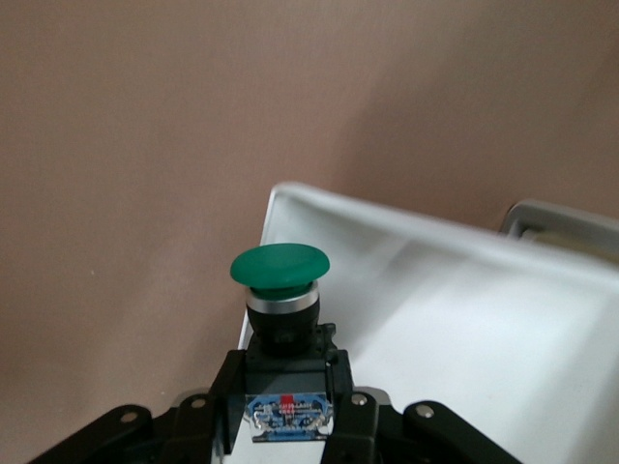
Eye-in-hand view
- the surface at [248, 234] depth (from camera): 25.7 cm
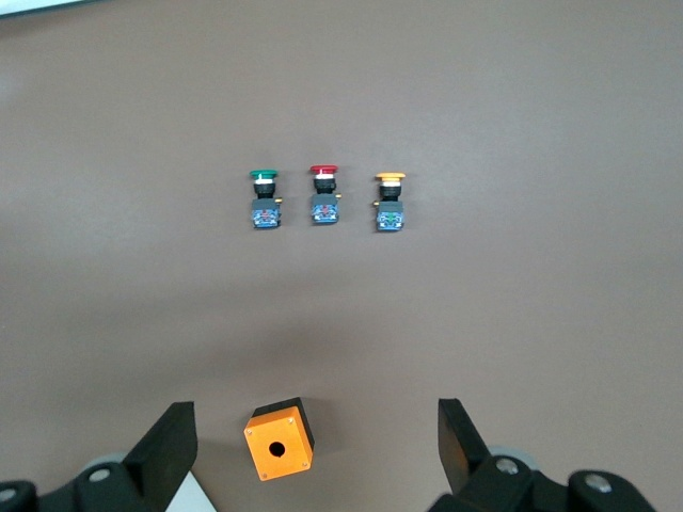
- the surface at [247, 274] depth (from camera): 59.3 cm
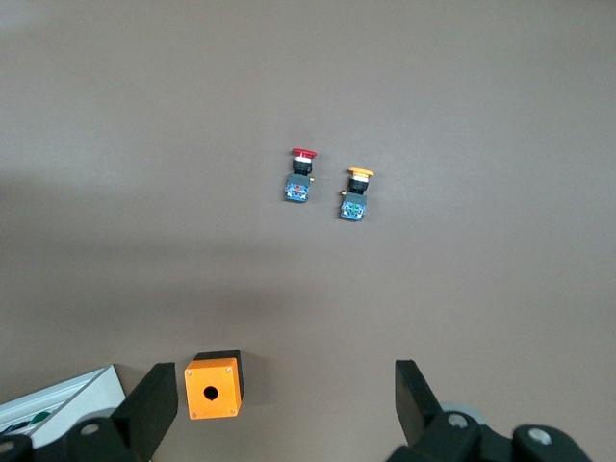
- the surface at [237, 70] depth (from camera): 56.7 cm
